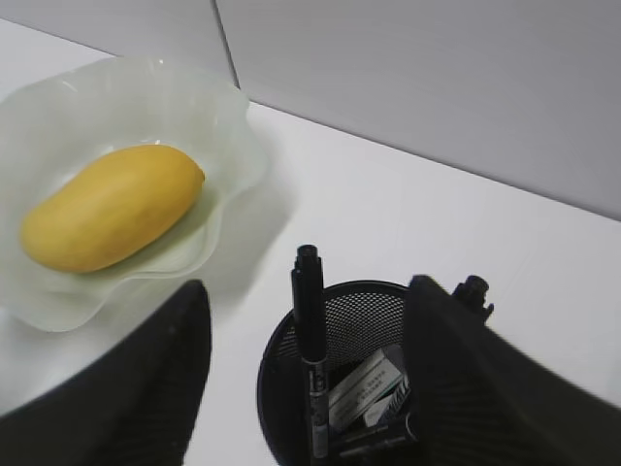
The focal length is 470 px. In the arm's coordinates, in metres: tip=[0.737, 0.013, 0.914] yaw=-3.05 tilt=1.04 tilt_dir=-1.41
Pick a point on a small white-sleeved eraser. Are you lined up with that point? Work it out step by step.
Small white-sleeved eraser: pixel (368, 389)
Going straight down, the gripper lands at: (319, 358)
Offset right in the image ≈ 0.016 m
Offset up in the image ≈ 0.010 m, after correcting for the viewing angle (in raw pixels, the point is below the landing spot)
Image right, in the arm's axes = (cos(yaw), sin(yaw)) = (cos(-3.05), sin(-3.05)) = (-0.996, -0.091)
Image up, in the arm's axes = (-sin(yaw), cos(yaw)) = (0.091, -0.996)
Move = offset right · image right + offset up · image up = 0.016 · (-0.996, -0.091) + 0.010 · (0.091, -0.996) = (-0.015, -0.011) m
Goal = tip + move = (0.737, 0.013) + (-0.015, -0.011) = (0.722, 0.002) m
Length of the move = √((-0.015)² + (-0.011)²) = 0.019 m
Lined up (within 0.02 m)? 0.019 < 0.02, so yes
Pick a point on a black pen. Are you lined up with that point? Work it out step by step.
Black pen: pixel (310, 340)
Going straight down, the gripper lands at: (319, 358)
Offset right in the image ≈ -0.002 m
Offset up in the image ≈ 0.005 m
Image right, in the arm's axes = (cos(yaw), sin(yaw)) = (cos(-3.05), sin(-3.05)) = (-0.996, -0.091)
Image up, in the arm's axes = (-sin(yaw), cos(yaw)) = (0.091, -0.996)
Move = offset right · image right + offset up · image up = -0.002 · (-0.996, -0.091) + 0.005 · (0.091, -0.996) = (0.002, -0.005) m
Goal = tip + move = (0.737, 0.013) + (0.002, -0.005) = (0.739, 0.008) m
Length of the move = √(0.002² + (-0.005)²) = 0.005 m
Lined up (within 0.02 m)? 0.005 < 0.02, so yes
